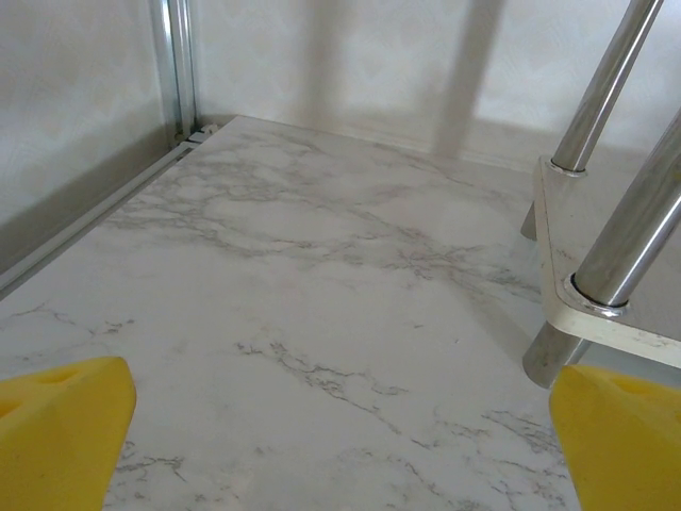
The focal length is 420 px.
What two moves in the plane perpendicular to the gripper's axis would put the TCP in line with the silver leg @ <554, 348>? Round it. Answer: 11 centimeters right / 8 centimeters down
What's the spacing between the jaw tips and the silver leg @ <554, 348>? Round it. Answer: 18 centimeters
